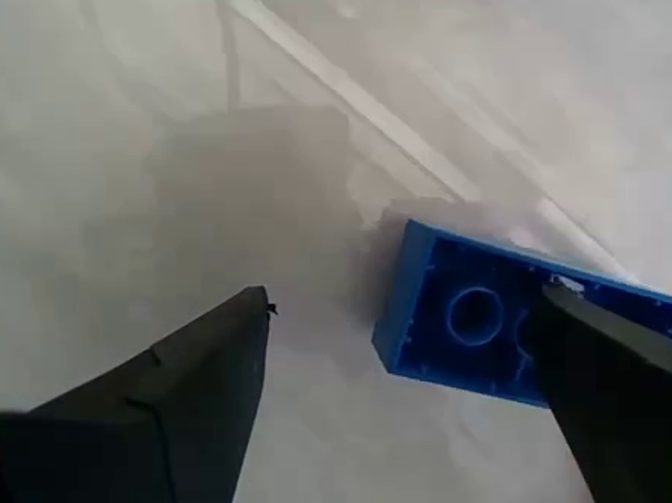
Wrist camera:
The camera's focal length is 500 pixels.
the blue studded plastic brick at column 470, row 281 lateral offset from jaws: Right 0.02 meters
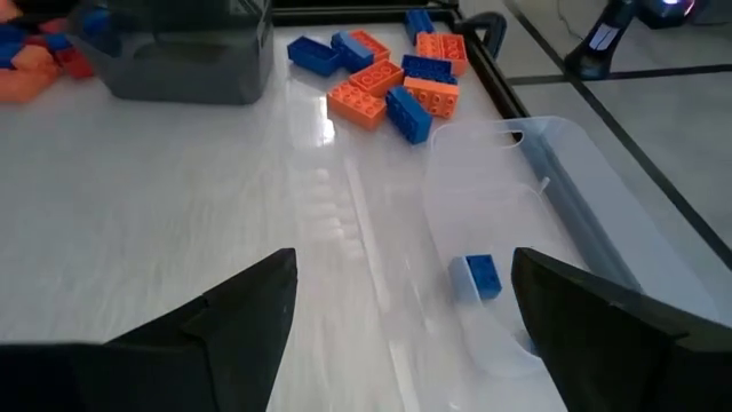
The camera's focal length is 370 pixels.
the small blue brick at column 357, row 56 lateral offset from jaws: Left 0.02 meters
